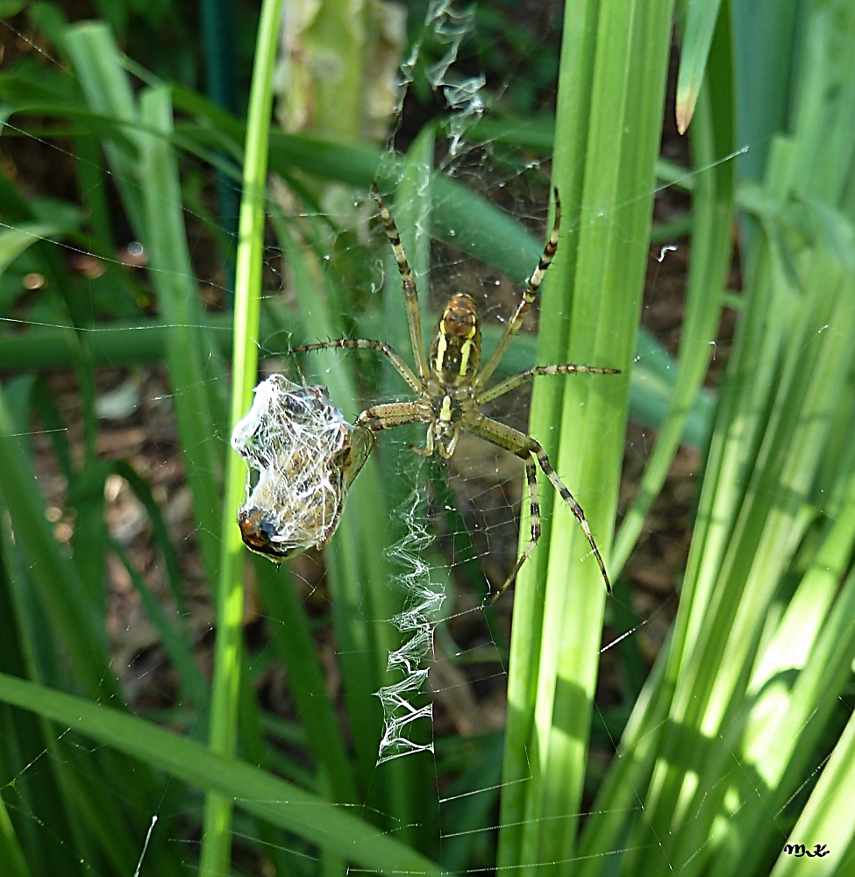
Give the true size of the spider @ <466, 383> along its longest axis. (in cm)
About 4.1cm.
